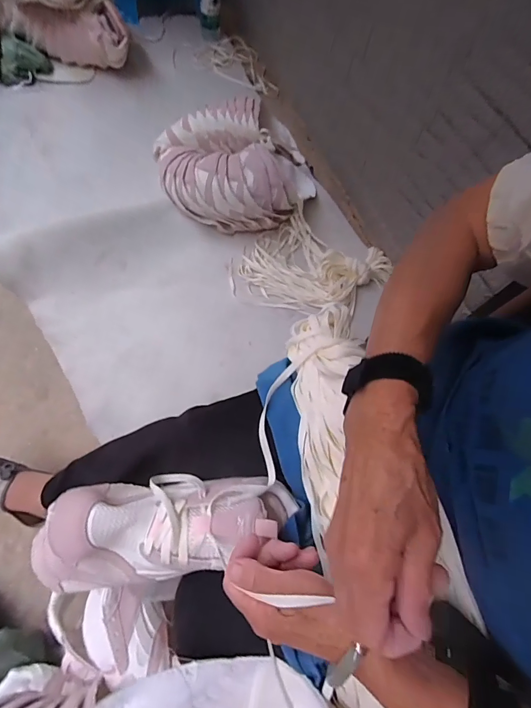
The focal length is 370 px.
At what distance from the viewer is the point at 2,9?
110.9 cm

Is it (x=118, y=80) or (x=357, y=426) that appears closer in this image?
(x=357, y=426)

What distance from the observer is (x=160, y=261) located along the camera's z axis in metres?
0.89

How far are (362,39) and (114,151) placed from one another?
704 millimetres

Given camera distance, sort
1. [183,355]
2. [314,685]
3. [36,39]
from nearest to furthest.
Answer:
1. [314,685]
2. [183,355]
3. [36,39]

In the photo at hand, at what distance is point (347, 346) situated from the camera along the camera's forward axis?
40.3 cm

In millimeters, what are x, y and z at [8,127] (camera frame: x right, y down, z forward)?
(-723, -636, 1044)

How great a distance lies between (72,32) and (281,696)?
1563 millimetres

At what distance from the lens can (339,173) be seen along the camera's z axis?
1.02 m

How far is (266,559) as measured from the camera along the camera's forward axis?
322 millimetres

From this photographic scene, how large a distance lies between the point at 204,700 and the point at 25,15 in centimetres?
158.8

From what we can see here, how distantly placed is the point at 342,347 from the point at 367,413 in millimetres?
164

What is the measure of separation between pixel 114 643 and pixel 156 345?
522mm

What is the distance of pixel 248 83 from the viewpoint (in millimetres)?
1195

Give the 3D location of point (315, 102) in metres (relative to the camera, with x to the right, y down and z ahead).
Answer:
(0.137, -0.694, 1.022)

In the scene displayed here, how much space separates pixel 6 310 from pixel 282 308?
0.62 m

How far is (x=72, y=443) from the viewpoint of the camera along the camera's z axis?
75.2 cm

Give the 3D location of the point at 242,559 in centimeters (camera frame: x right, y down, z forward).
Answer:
(-1.9, 16.7, 30.3)

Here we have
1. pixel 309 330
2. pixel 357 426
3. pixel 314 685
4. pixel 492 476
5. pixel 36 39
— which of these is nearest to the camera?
pixel 357 426

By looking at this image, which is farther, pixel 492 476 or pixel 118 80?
pixel 118 80

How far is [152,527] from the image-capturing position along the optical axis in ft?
1.15

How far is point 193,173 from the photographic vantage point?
32.54 inches
